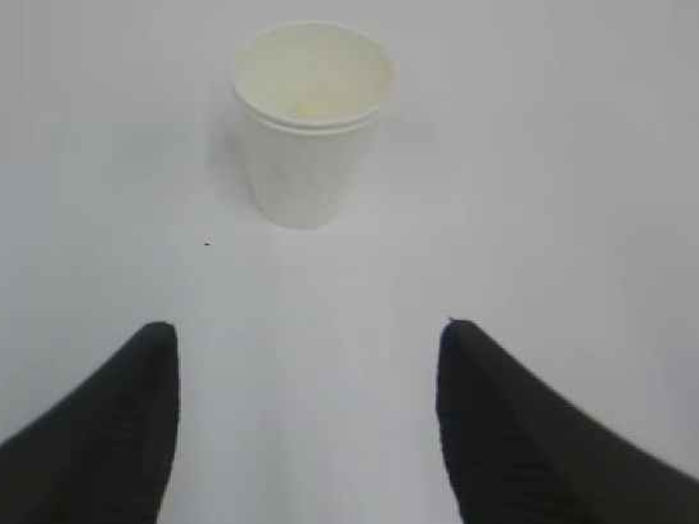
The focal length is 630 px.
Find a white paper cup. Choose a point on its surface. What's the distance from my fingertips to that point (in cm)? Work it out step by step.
Where the fingertips would meet: at (308, 370), depth ≈ 12.0 cm
White paper cup: at (312, 80), depth ≈ 32.0 cm
Ahead = object depth - fingertip depth = 32.0 - 12.0 = 20.0 cm
Right of the fingertips ≈ 0.6 cm
Down from the fingertips ≈ -9.5 cm
Straight-line distance = √(ahead² + right² + down²) = √(20.0² + 0.6² + (-9.5)²) = 22.1 cm
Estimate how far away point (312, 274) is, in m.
0.319
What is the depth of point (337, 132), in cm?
26.8
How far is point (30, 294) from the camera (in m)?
0.302
